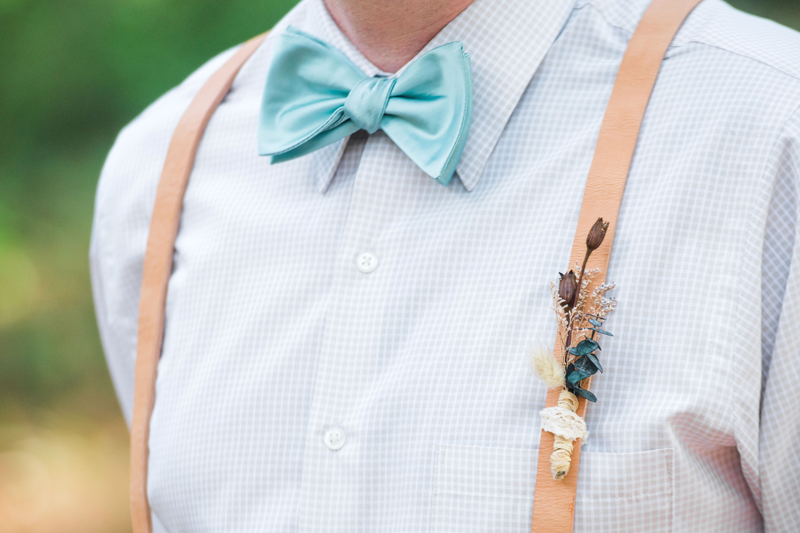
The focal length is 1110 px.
Euclidean distance point (494,276) to the dried flower boutonniere at (575,350) = 6.9 cm
the mint green bow tie depth estimate = 62.2 cm
range to the dried flower boutonniere = 54.5 cm
distance from camera to point (331,295) = 61.3 cm
distance from camera to point (276,356) = 62.7 cm
